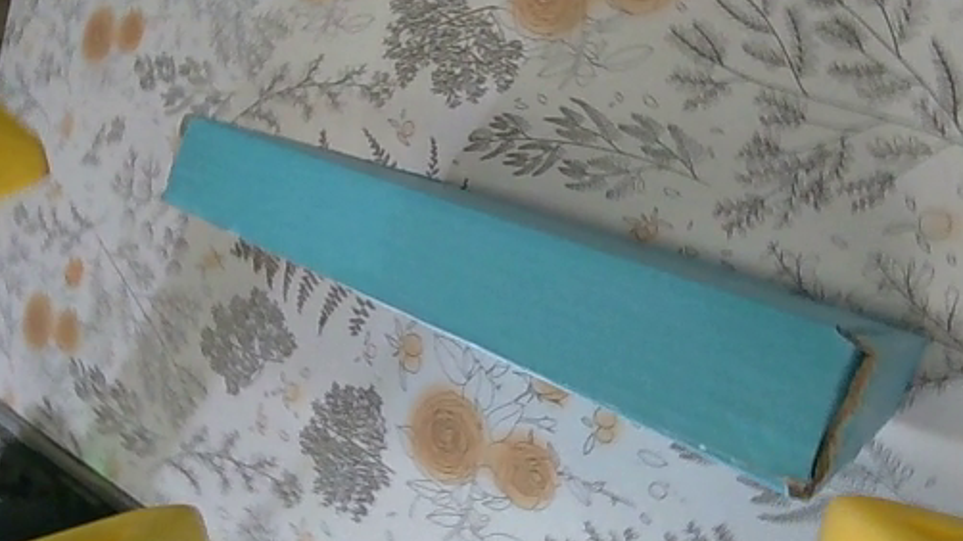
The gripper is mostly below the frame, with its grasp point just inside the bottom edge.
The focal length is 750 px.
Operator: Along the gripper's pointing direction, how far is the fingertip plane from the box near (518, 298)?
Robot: The box near (518, 298) is 6.6cm ahead.
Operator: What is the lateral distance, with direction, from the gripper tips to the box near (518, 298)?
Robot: 0.2cm to the right, roughly.
